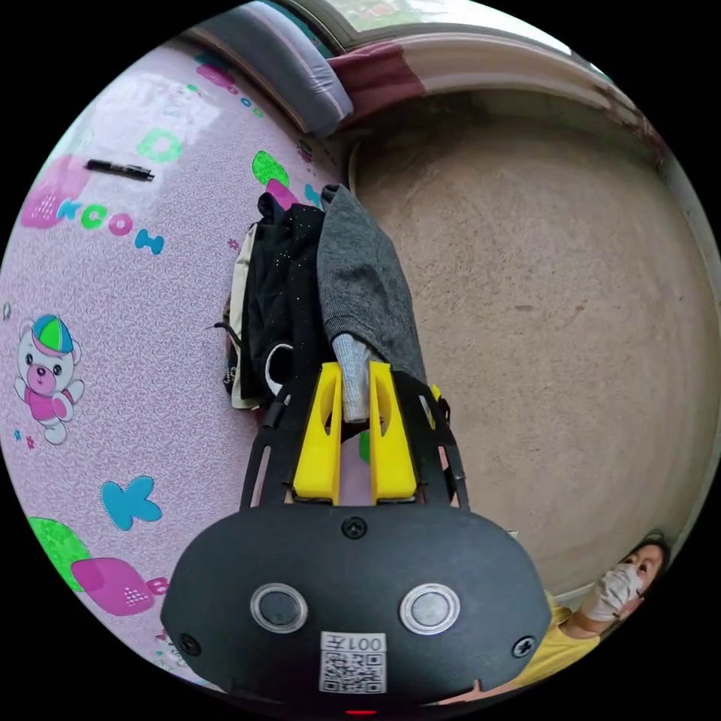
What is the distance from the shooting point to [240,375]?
23.3 cm
